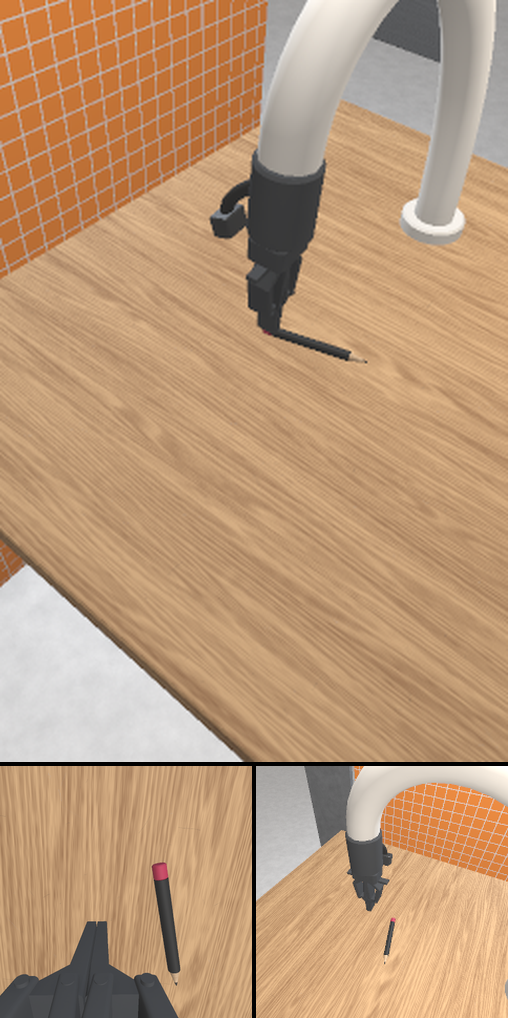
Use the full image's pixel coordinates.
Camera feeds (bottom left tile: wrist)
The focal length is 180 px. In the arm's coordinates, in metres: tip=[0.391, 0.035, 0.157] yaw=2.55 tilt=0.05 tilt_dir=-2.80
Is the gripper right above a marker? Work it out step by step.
Marker: pixel (166, 918)
Spot straight below the gripper: (101, 900)
Gap right in the image ≈ 0.058 m
Gap up in the image ≈ -0.014 m
Image right, in the arm's axes = (cos(yaw), sin(yaw)) = (cos(2.55), sin(2.55)) = (-0.830, 0.558)
Image up, in the arm's axes = (-sin(yaw), cos(yaw)) = (-0.558, -0.830)
Move = gap right × image right + gap up × image up = 0.058 × (-0.830, 0.558) + (-0.014) × (-0.558, -0.830) = (-0.040, 0.044) m
Target = tip + move = (0.391, 0.035) + (-0.040, 0.044) = (0.351, 0.079) m
Distance to move = √((-0.040)² + 0.044²) = 0.059 m
Lined up (within 0.02 m)? 0.059 ≥ 0.02, so no
